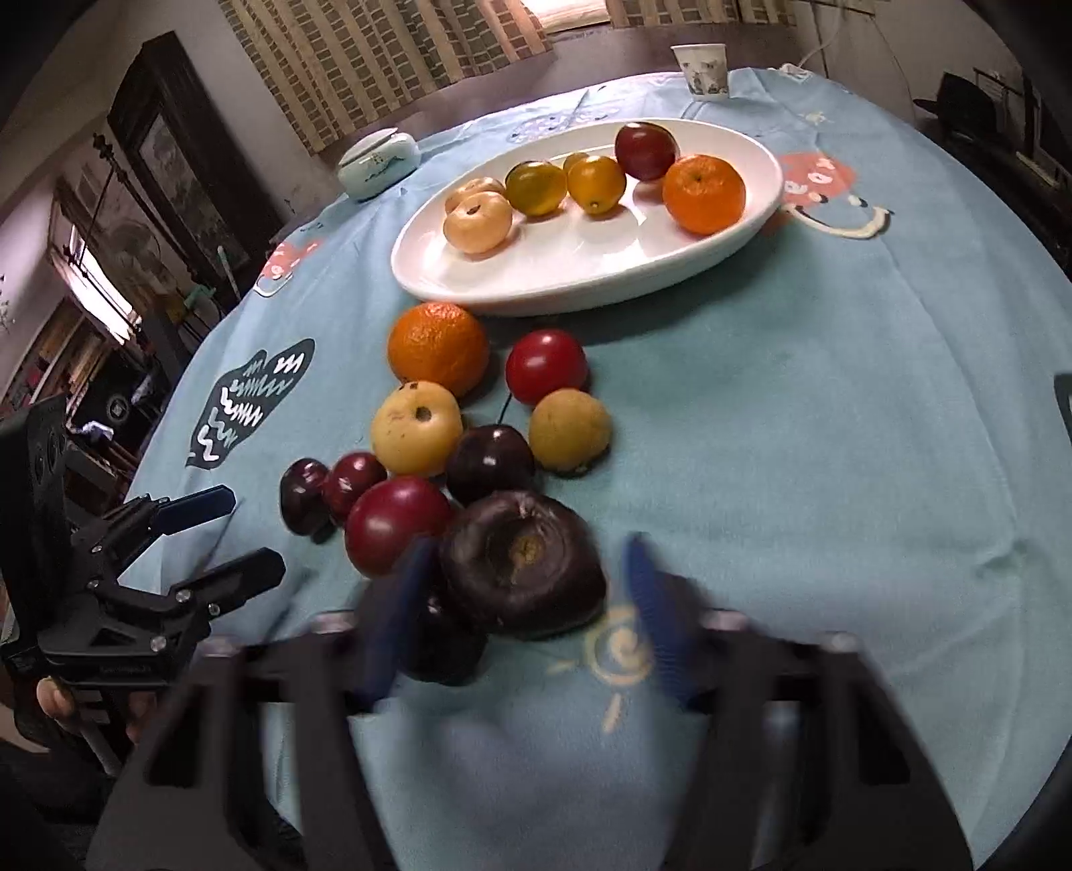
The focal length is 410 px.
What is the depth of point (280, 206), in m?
1.323
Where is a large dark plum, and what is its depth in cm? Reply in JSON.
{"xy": [523, 572], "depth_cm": 10.6}
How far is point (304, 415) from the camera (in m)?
0.232
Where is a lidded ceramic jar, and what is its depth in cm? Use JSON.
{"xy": [378, 164], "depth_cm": 47.9}
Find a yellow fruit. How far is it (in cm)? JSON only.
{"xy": [416, 427], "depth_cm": 14.4}
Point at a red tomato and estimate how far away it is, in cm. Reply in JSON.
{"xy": [547, 367], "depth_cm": 14.9}
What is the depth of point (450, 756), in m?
0.097
